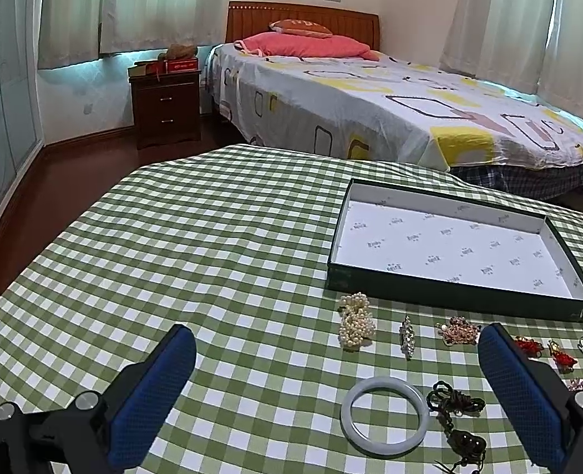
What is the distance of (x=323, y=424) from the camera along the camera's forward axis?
225 millimetres

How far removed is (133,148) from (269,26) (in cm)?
130.4

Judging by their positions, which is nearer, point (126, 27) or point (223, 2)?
point (126, 27)

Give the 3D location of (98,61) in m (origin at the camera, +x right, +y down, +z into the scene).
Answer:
(-1.370, -1.169, 1.847)

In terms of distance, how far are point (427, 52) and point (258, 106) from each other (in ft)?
5.20

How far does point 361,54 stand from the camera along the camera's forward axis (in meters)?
2.10

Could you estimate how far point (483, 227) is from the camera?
45.6 cm

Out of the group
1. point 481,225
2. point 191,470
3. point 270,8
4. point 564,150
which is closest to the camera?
point 191,470

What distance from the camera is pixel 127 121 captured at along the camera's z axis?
2190 millimetres

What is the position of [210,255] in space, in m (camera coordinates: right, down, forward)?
(-0.094, 0.021, 0.389)

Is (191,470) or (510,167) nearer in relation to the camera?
(191,470)

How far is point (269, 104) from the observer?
130.9cm

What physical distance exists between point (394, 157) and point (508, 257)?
1.337 feet

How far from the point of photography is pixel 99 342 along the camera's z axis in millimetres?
275

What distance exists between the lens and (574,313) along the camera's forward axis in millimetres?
284

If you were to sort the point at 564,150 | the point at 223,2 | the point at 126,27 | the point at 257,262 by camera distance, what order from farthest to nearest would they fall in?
the point at 223,2 > the point at 126,27 > the point at 564,150 > the point at 257,262

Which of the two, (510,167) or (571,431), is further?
(510,167)

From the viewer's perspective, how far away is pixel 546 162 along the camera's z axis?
87.2cm

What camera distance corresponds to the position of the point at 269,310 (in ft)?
1.06

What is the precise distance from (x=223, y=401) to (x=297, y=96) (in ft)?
3.49

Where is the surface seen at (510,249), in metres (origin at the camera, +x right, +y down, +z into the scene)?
(0.308, 0.019, 0.412)

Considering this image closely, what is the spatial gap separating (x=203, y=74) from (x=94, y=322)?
7.555 ft

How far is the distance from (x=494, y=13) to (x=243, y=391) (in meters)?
2.26
